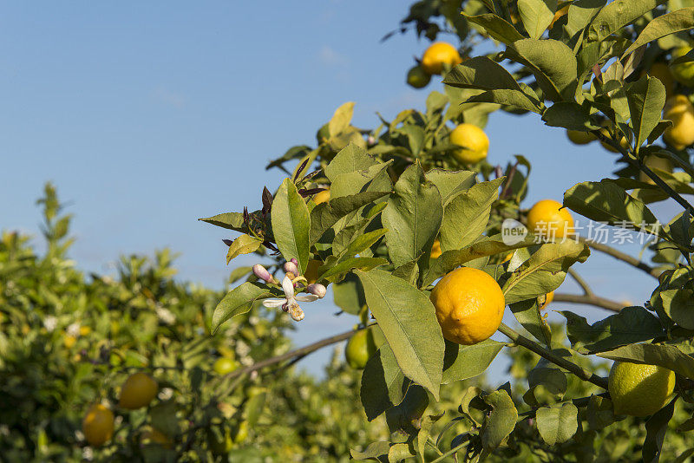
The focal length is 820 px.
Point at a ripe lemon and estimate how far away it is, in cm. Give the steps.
Pixel: (468, 305)
Edge pixels: (461, 267), (475, 343)
Apparent size = √((475 - 461)² + (343 - 267)²) = 77 px
Real size ≈ 6.3 cm
Depth = focal length · real size / apparent size = 820 · 6.3 / 77 = 67.1 cm
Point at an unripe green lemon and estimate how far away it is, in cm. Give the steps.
Pixel: (639, 388)
Edge pixels: (608, 388), (674, 387)
Apparent size = √((674 - 608)² + (388 - 387)²) = 66 px
Real size ≈ 6.0 cm
Depth = focal length · real size / apparent size = 820 · 6.0 / 66 = 74.5 cm
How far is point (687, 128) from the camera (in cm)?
104.6
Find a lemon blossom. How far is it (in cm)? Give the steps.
Pixel: (290, 300)
Edge pixels: (265, 299), (316, 299)
Apparent size = 316 - 265 = 51 px
Real size ≈ 4.0 cm
Depth = focal length · real size / apparent size = 820 · 4.0 / 51 = 64.3 cm
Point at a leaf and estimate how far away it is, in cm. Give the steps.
Pixel: (407, 327)
Edge pixels: (376, 270), (438, 394)
Apparent size = √((438 - 376)² + (394 - 270)²) = 139 px
Real size ≈ 10.5 cm
Depth = focal length · real size / apparent size = 820 · 10.5 / 139 = 61.9 cm
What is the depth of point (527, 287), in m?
0.74
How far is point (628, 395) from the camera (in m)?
0.74
